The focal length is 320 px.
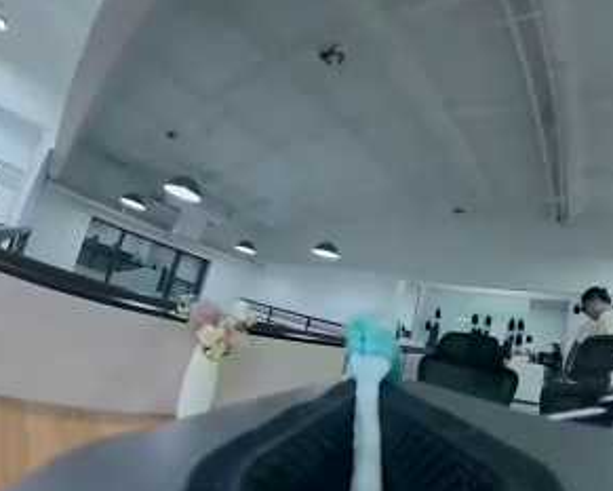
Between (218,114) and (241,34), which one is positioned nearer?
(241,34)

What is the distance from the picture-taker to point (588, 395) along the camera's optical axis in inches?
28.52

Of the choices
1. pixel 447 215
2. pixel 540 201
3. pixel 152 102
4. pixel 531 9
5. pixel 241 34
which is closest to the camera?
pixel 531 9

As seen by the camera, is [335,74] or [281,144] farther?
[281,144]

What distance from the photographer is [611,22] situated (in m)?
1.360

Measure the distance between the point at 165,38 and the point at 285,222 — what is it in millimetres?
4075

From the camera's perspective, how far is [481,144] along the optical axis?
11.340 ft

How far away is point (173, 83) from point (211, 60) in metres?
0.956

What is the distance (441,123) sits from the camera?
3312 millimetres

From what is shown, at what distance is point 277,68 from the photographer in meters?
3.381

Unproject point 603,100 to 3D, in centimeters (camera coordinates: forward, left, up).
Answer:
(202.9, -277.9, 137.4)

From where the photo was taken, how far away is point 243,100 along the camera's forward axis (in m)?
4.122

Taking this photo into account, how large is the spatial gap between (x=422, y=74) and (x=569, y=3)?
60.28 inches

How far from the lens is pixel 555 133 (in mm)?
2647

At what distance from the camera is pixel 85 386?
59.5 centimetres

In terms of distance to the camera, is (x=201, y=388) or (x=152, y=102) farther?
(x=152, y=102)

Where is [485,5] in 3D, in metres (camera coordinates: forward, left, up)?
(1.831, -1.345, 1.894)

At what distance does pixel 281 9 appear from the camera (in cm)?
257.5

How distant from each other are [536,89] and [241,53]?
318.0cm

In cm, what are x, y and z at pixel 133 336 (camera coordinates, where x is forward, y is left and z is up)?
(67.5, 38.8, -20.3)

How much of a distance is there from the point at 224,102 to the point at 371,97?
7.098 ft

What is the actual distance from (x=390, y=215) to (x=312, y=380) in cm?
501.2

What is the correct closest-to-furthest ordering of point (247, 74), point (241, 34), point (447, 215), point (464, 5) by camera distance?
point (464, 5)
point (241, 34)
point (247, 74)
point (447, 215)
